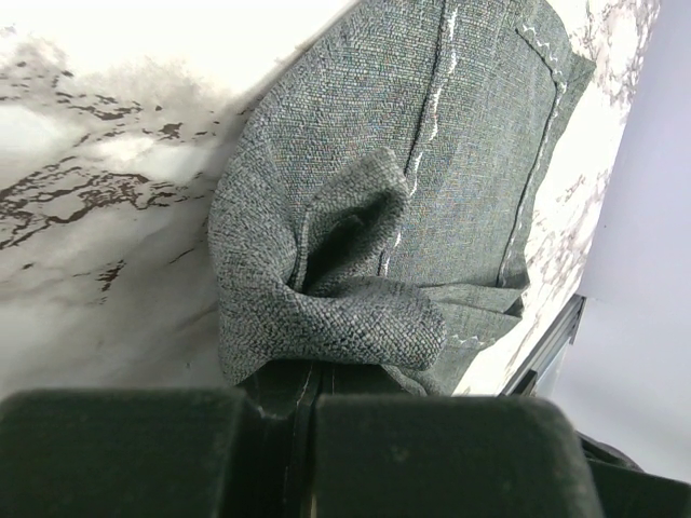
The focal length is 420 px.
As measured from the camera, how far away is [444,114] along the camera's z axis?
173mm

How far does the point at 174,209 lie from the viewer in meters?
0.103

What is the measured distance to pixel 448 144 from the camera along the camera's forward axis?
0.184 m

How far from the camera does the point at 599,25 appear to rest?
32.1cm

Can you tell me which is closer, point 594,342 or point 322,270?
point 322,270

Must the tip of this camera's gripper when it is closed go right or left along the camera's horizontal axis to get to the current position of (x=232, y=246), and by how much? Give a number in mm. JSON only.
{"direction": "left", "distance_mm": 22}

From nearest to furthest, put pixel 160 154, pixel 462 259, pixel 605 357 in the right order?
1. pixel 160 154
2. pixel 462 259
3. pixel 605 357

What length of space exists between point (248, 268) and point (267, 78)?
2.03 inches

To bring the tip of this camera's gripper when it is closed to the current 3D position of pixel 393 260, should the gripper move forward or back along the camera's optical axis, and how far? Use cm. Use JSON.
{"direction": "forward", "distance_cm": 3.3}

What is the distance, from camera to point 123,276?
9.9 cm

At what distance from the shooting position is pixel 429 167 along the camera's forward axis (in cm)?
17.9

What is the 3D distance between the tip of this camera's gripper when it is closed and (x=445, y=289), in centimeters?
10.0

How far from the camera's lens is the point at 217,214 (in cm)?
10.6

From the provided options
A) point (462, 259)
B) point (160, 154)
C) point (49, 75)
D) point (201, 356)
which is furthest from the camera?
point (462, 259)

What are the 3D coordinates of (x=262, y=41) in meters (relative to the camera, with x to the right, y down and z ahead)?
(-0.022, -0.057, 0.107)

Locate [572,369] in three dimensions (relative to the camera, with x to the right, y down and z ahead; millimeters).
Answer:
(389, 183, 727)

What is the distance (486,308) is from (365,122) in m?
0.178

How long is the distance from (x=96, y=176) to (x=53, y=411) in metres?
0.069

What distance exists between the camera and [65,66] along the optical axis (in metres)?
0.078

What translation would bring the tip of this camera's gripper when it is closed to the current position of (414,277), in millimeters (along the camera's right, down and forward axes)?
(38, -12, 54)

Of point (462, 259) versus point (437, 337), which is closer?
point (437, 337)

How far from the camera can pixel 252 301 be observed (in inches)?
3.97

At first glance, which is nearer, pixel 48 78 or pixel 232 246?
pixel 48 78

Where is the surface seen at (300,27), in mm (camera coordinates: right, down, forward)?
(-13, -65, 115)

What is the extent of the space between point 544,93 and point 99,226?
0.831ft

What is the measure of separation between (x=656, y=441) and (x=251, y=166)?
84.1 cm

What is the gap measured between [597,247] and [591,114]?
302mm
